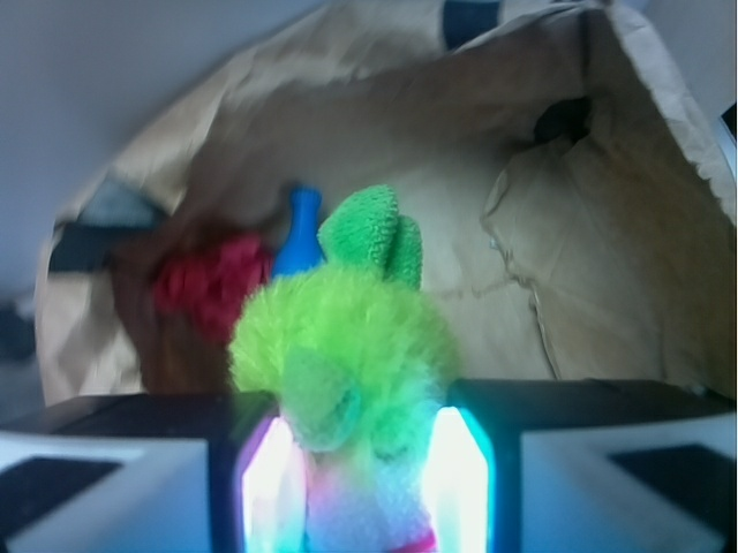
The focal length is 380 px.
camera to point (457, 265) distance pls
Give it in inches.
8.5 inches

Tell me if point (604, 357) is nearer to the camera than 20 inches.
yes

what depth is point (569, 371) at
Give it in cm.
19.9 centimetres

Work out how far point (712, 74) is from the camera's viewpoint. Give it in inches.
7.2 inches

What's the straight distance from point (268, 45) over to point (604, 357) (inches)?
8.6 inches

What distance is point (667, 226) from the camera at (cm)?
17.2 centimetres

